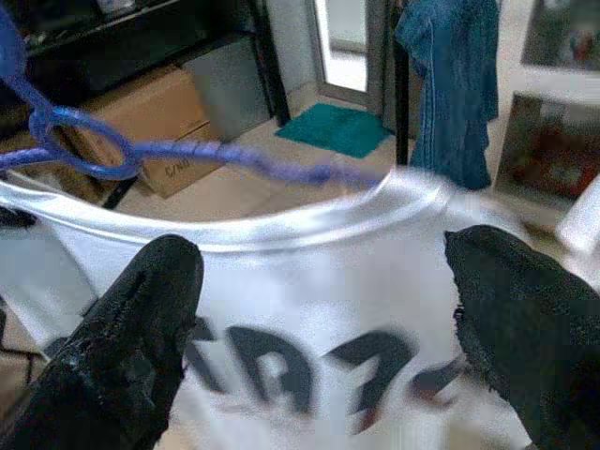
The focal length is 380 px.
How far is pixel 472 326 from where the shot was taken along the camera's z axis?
0.292 feet

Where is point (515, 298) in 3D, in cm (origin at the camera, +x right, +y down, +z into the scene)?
(4.3, 1.6, 7.4)

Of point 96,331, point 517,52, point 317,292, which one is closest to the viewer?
point 96,331

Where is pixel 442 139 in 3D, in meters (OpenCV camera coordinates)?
(0.167, -0.096, 0.442)

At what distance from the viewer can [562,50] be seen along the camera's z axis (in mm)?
841

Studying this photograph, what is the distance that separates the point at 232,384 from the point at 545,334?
0.23 metres

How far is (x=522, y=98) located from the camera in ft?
2.88

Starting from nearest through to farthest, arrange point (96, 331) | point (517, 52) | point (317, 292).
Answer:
point (96, 331), point (317, 292), point (517, 52)

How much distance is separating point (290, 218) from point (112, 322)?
10.9 centimetres

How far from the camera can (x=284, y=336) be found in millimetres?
206

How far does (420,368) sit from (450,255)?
15.4cm

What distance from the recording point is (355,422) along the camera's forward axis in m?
0.25

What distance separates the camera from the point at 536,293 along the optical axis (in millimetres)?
70

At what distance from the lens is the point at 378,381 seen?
0.730ft

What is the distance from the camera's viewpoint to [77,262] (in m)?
0.22

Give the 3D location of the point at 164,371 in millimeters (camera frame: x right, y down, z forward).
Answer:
(-26, 29, 70)

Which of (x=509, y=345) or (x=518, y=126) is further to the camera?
(x=518, y=126)

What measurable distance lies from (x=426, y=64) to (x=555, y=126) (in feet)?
2.26

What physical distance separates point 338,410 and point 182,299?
0.20 m

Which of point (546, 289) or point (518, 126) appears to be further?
point (518, 126)

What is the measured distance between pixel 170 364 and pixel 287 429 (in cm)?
24.8

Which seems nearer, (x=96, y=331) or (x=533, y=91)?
(x=96, y=331)

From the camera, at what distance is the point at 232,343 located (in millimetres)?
226
